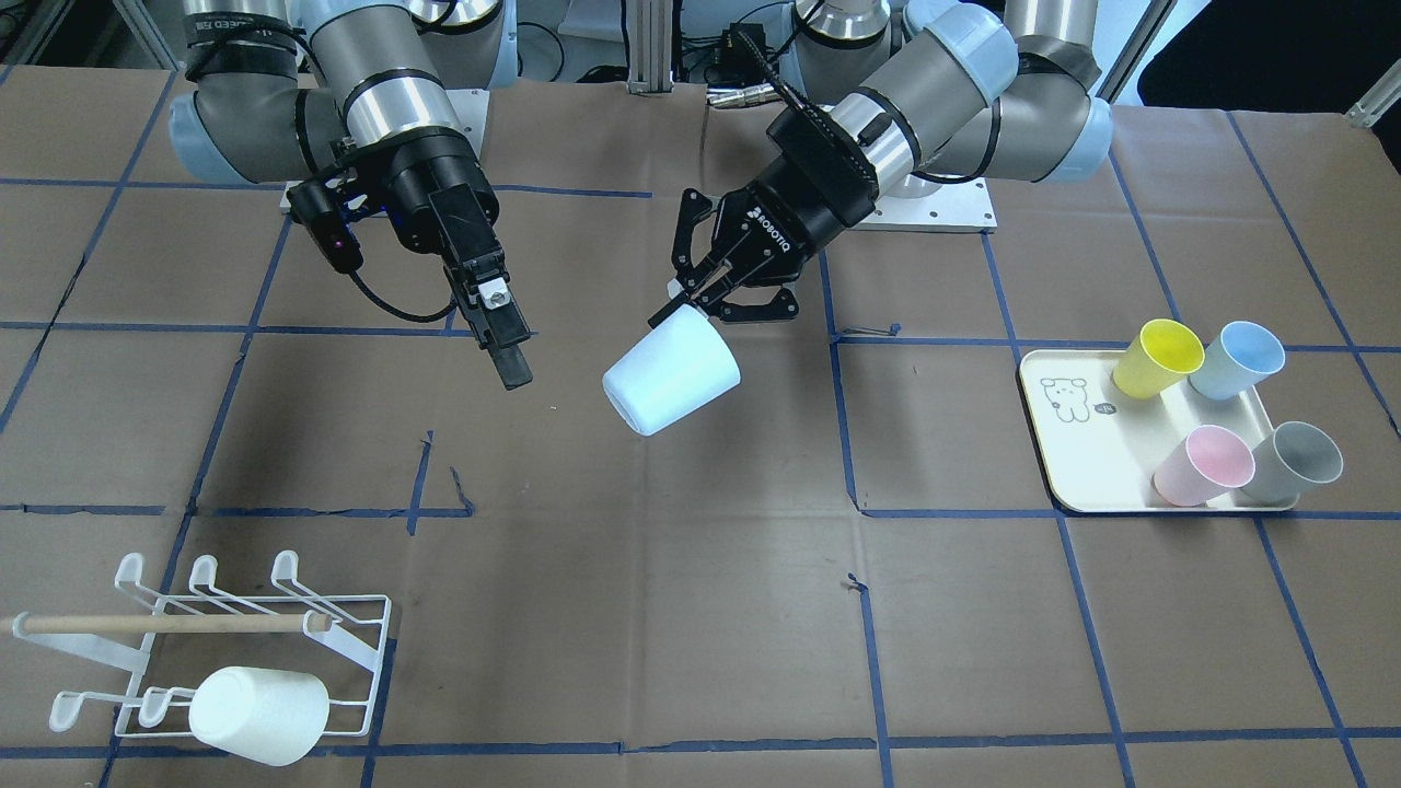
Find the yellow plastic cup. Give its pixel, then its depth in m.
(1167, 352), 0.938 m
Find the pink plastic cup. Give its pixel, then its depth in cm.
(1212, 463), 87.6 cm
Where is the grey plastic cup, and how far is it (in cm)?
(1299, 454), 87.6 cm
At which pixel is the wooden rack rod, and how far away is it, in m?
(307, 621), 0.607 m
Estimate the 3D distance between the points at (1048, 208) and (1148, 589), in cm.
56.0
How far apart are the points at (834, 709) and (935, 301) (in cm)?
54.8
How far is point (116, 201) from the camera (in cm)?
104.0
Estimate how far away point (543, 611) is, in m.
0.80
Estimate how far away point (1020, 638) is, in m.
0.80
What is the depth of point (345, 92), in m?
0.54
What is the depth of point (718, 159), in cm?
113.2
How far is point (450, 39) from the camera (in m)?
0.90
